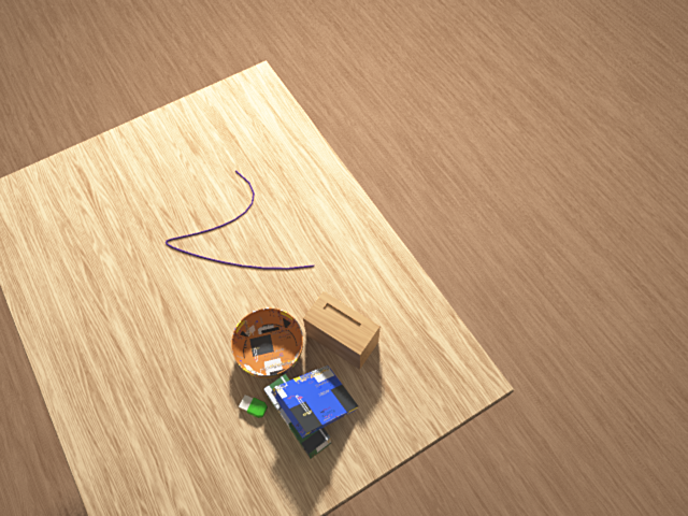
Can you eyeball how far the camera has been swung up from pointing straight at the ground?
28 deg

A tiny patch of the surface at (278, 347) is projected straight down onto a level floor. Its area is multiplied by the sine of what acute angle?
90 deg

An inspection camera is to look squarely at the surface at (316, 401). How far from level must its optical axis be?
53 deg

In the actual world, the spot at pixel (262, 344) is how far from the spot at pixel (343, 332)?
0.141 meters

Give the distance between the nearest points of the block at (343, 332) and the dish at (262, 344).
0.006 meters

